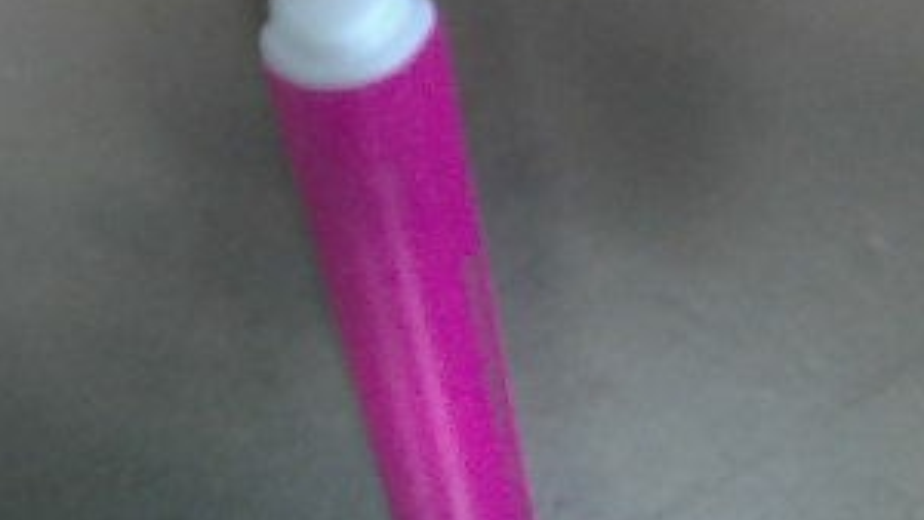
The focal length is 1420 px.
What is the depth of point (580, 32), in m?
0.129
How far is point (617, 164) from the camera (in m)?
0.138
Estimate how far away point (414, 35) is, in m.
0.121
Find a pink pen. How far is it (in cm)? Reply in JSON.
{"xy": [429, 410], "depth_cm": 14.5}
